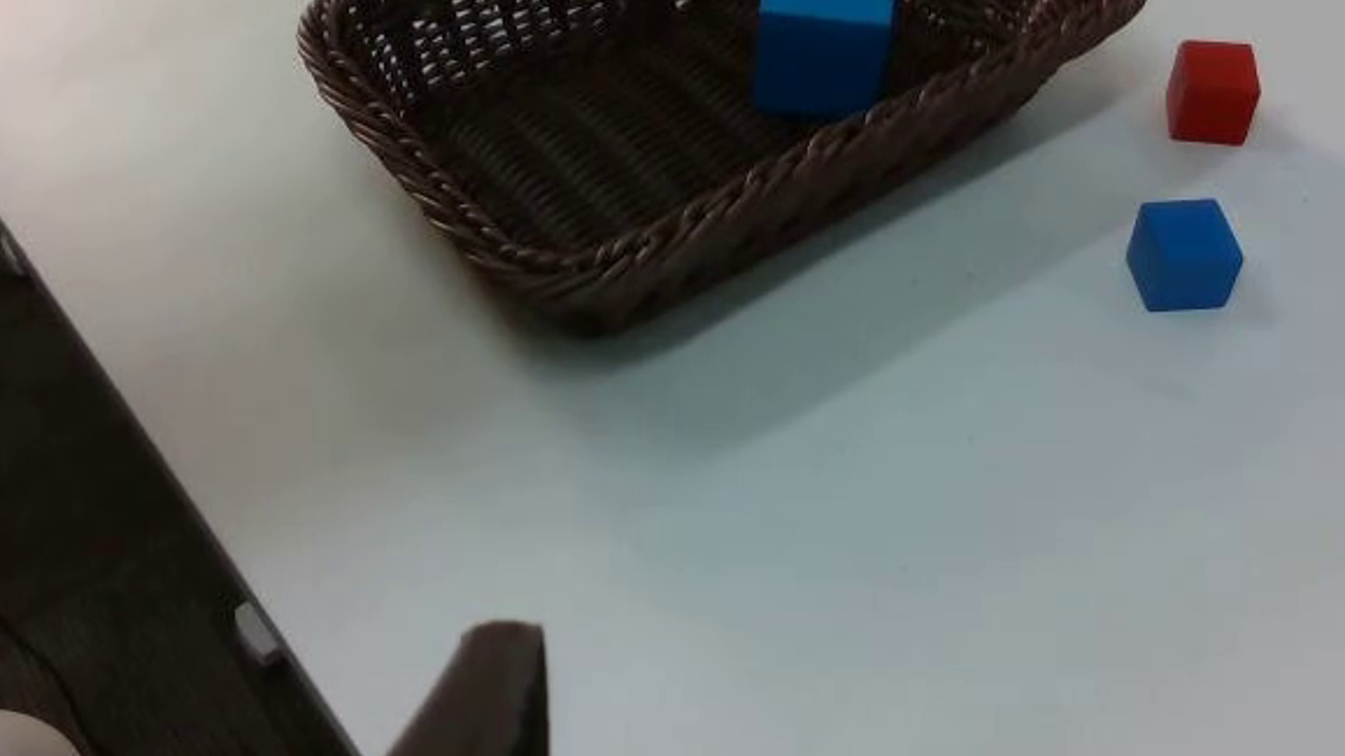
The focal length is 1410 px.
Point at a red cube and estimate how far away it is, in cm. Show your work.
Pixel: (1211, 87)
Endpoints: (1208, 140), (1217, 43)
Span in the image = √((1217 - 1208)² + (140 - 43)²) = 97 px
Physical span ≈ 3.9 cm
Depth = focal length × physical span / span in the image = 1410 × 3.9 / 97 = 56.7 cm
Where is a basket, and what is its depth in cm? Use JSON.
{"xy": [545, 68], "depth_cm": 60.7}
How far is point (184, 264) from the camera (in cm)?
54.6
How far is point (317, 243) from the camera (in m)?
0.552
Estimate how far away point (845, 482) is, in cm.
47.0
